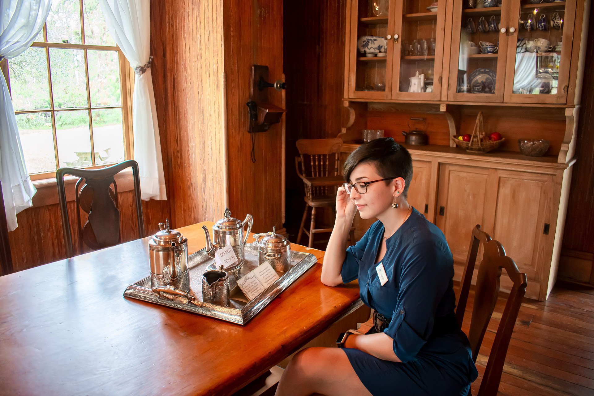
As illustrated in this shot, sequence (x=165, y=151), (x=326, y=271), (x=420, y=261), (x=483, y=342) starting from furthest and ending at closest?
1. (x=165, y=151)
2. (x=483, y=342)
3. (x=326, y=271)
4. (x=420, y=261)

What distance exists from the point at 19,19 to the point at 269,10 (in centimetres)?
167

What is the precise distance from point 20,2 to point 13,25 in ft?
0.44

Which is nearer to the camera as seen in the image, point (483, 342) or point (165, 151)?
point (483, 342)

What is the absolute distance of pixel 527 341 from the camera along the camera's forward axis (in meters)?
2.65

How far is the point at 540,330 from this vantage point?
9.11 feet

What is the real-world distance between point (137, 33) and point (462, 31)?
2.31 meters

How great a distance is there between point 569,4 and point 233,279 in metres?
2.71

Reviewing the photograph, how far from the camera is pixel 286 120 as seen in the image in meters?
4.45

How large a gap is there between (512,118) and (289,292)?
8.79ft

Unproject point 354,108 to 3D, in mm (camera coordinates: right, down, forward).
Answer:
(502, -776, 4004)

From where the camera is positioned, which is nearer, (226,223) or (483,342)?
(226,223)

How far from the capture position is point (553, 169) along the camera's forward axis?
2965 mm

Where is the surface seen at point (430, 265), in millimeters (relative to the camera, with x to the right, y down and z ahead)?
(396, 200, 1362)

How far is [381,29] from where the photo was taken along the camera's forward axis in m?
3.75

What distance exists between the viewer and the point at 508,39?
10.2 ft

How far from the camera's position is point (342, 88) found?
424cm

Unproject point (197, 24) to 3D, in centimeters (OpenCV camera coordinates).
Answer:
(-71, -124, 329)

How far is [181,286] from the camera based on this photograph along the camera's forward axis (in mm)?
1538

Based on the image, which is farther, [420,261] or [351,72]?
[351,72]

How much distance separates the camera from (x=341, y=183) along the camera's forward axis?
373 centimetres

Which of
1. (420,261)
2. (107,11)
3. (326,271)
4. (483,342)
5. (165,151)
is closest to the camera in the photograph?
(420,261)

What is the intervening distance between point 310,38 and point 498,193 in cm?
222
